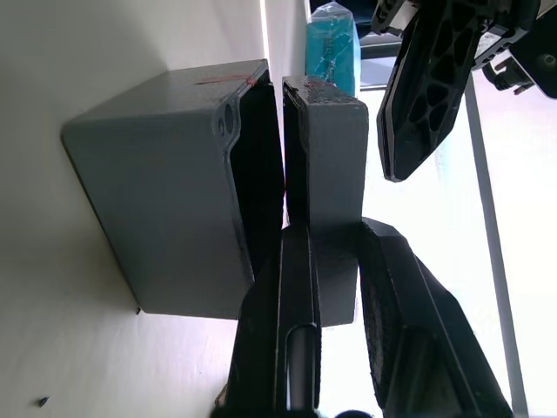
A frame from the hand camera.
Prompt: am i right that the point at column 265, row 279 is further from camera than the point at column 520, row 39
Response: No

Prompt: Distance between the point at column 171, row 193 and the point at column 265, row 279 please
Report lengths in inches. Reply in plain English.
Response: About 1.4 in.

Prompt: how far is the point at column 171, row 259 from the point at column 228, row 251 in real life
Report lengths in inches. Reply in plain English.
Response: It comes to 0.7 in.

